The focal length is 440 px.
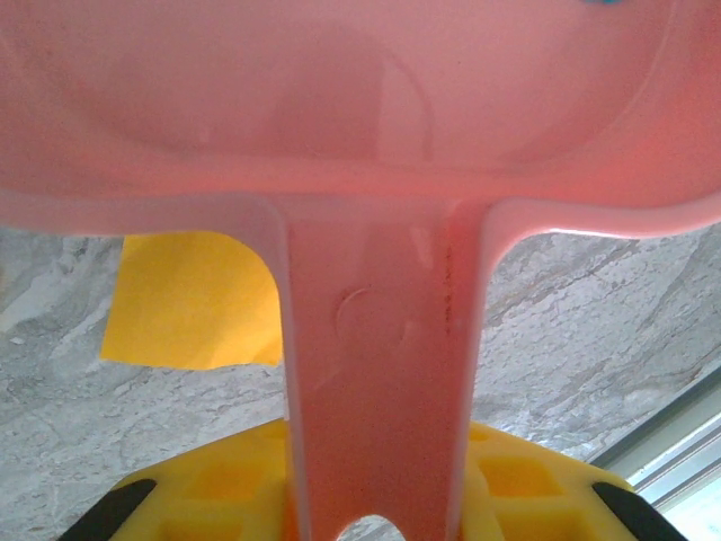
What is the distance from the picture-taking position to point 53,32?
0.262 ft

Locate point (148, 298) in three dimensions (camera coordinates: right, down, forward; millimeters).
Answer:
(-58, 7, 118)

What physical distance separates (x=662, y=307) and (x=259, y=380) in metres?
0.147

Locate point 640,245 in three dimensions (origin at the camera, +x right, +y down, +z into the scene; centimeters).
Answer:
(9.0, -0.9, 14.3)

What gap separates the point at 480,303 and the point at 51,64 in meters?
0.087

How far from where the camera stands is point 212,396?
14.2 centimetres

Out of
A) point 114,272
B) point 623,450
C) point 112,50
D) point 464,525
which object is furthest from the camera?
point 623,450

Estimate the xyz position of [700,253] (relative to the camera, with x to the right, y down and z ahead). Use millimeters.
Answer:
(115, -6, 150)

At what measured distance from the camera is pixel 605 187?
0.236 feet

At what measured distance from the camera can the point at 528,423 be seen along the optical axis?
0.600ft

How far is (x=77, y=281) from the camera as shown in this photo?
113mm

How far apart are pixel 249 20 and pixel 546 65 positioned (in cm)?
6.0

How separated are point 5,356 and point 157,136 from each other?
0.274 ft

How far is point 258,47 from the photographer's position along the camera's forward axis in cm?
8.5

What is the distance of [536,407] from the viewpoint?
17.8cm

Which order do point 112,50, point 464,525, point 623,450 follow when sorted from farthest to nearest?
point 623,450 > point 112,50 > point 464,525

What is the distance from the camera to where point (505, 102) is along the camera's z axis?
9.1cm

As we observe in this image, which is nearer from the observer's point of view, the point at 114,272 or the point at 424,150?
the point at 424,150

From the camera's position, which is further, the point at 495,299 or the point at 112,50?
the point at 495,299

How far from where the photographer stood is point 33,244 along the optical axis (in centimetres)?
10.5

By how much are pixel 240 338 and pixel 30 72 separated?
79 millimetres

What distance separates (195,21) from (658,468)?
0.925ft

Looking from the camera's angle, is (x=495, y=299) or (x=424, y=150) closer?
(x=424, y=150)
